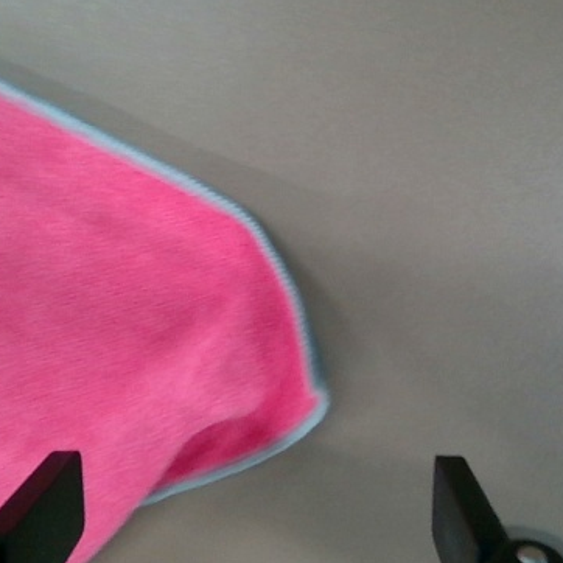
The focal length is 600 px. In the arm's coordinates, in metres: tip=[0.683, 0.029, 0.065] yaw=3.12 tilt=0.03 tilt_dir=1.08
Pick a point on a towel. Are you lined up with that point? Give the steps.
Towel: at (28, 291)
Where the gripper would land: (275, 387)
Gap right in the image ~ -0.090 m
Gap up in the image ~ 0.036 m
Image right, in the arm's axes = (cos(yaw), sin(yaw)) = (cos(3.12), sin(3.12)) = (-1.000, 0.022)
Image up, in the arm's axes = (-sin(yaw), cos(yaw)) = (-0.022, -1.000)
Move = gap right * image right + gap up * image up = -0.090 * (-1.000, 0.022) + 0.036 * (-0.022, -1.000) = (0.089, -0.038) m
Goal = tip + move = (0.683, 0.029) + (0.089, -0.038) = (0.772, -0.009) m
Length of the move = sqrt(0.089**2 + (-0.038)**2) = 0.097 m
Lined up (within 0.02 m)? 0.097 >= 0.02, so no
